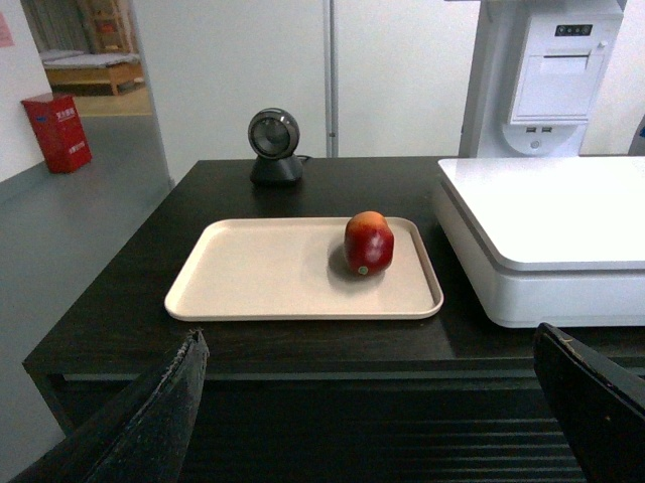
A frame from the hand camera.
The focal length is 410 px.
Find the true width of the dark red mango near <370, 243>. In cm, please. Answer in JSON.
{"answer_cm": 5.8}
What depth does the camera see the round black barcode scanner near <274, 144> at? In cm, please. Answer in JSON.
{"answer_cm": 72.8}
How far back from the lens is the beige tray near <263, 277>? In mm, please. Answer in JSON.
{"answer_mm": 500}
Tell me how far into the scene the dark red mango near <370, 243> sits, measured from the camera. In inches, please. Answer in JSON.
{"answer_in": 18.3}
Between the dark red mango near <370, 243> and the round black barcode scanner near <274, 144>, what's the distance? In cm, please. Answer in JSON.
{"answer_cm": 35.2}
